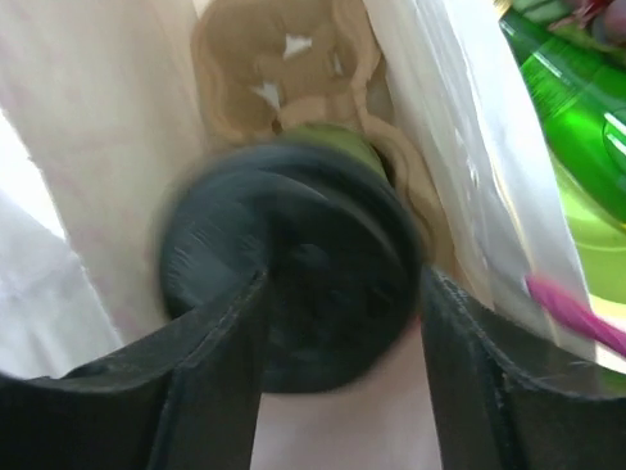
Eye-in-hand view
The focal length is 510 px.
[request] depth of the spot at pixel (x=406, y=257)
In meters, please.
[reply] Looks like 0.15 meters.
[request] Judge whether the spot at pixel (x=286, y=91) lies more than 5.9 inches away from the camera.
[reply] yes
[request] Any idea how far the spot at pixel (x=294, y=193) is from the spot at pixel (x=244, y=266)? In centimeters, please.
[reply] Best guess: 3 centimeters.
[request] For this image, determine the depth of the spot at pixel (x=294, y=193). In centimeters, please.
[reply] The spot at pixel (x=294, y=193) sits about 14 centimeters away.
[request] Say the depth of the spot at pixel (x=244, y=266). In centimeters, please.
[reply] About 16 centimeters from the camera.
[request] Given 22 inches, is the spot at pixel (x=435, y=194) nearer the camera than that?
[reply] yes
